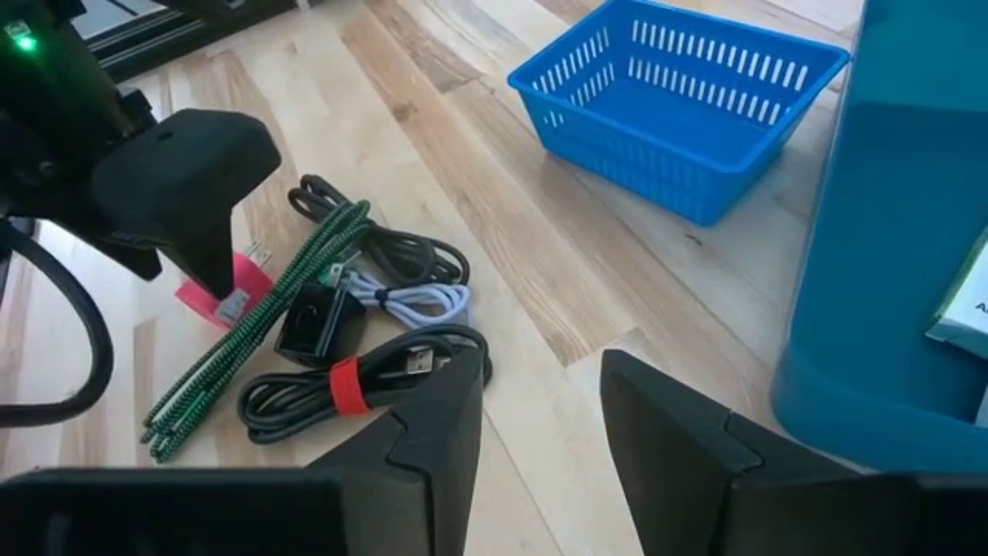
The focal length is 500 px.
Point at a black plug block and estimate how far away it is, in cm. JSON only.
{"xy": [324, 325], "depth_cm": 25.7}
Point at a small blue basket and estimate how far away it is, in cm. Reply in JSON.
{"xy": [670, 91], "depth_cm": 34.9}
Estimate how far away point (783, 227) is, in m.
0.274
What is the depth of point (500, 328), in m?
0.272
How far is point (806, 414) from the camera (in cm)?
18.6
